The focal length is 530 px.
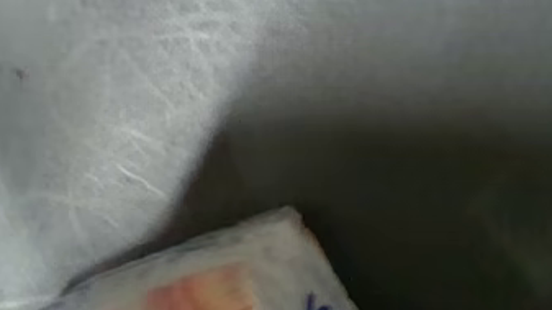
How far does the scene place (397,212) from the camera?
0.087 meters

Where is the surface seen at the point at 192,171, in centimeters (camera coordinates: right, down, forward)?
(-1.4, 0.3, 9.1)

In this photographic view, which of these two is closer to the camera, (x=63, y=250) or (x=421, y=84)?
(x=421, y=84)

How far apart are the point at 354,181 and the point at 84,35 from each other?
0.049 metres

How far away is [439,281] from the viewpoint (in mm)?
90

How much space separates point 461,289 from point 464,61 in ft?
0.125

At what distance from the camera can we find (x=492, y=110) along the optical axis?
8.0cm

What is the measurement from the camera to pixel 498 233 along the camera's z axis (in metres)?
0.086

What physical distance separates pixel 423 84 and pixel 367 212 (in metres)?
0.022

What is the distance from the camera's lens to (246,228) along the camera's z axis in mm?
85

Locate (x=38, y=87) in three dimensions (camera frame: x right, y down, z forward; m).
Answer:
(-0.040, -0.011, 0.090)

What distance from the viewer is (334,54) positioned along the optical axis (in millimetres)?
81

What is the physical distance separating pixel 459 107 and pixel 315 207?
0.090 feet

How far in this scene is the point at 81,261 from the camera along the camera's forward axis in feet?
0.330

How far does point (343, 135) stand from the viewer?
0.084 meters

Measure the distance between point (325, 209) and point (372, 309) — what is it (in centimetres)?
2.1

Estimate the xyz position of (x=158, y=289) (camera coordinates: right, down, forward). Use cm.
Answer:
(-1.8, 2.0, 7.8)

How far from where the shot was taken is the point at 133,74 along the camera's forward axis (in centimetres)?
8.6

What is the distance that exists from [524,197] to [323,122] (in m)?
0.033
